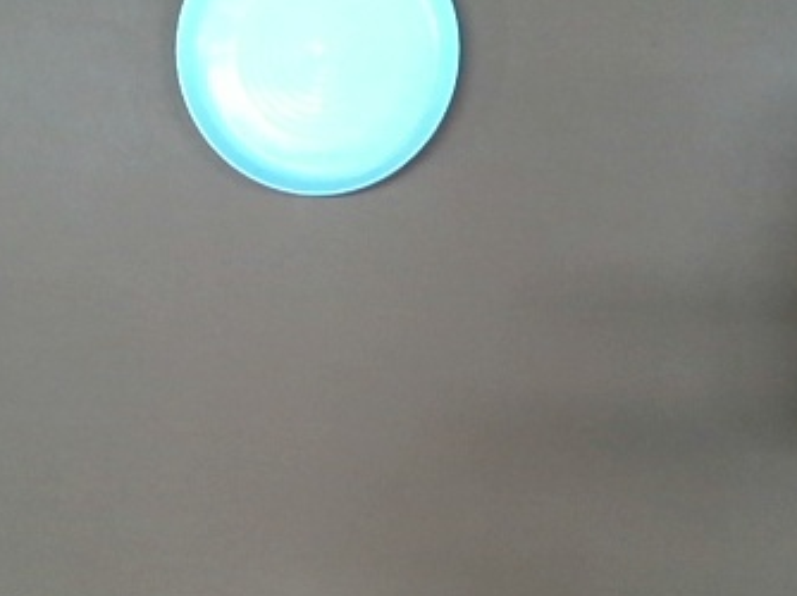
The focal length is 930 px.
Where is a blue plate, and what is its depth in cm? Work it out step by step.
Position in the image: (320, 34)
Edge pixels: (177, 48), (459, 48)
Apparent size = 459 - 177 = 282 px
Real size: about 18.5 cm
Depth = focal length * real size / apparent size = 930 * 18.5 / 282 = 61.0 cm
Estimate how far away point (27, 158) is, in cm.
64.0
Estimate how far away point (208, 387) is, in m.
0.657
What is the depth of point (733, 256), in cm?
62.6
